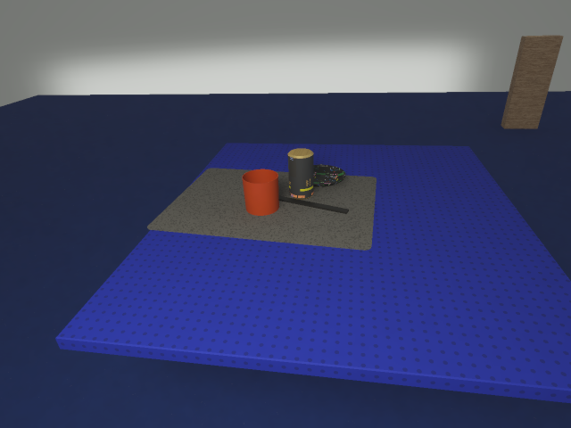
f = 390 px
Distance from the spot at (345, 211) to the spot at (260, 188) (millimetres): 217
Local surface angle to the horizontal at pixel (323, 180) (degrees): 7
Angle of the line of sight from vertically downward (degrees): 61
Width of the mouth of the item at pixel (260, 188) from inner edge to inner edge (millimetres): 86
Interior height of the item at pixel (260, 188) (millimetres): 79
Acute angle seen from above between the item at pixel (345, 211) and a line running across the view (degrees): 27
